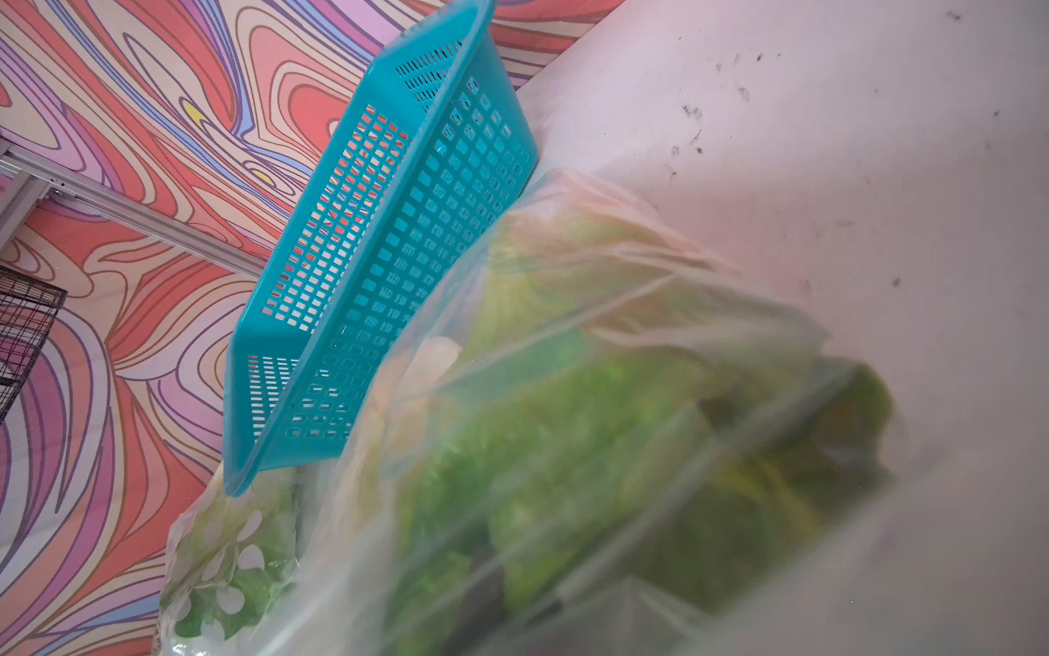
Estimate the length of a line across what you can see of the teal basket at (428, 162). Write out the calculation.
Real size ~ 30.3 cm
Opposite edges: (268, 468), (492, 38)
Apparent size = sqrt((492 - 268)**2 + (468 - 38)**2) = 485 px
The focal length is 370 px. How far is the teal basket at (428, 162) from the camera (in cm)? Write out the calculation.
Depth = focal length * real size / apparent size = 370 * 30.3 / 485 = 23.1 cm
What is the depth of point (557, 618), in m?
0.063
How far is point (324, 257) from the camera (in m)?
0.435
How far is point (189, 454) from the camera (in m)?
0.666
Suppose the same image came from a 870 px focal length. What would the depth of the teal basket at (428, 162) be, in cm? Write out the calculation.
Depth = focal length * real size / apparent size = 870 * 30.3 / 485 = 54.4 cm
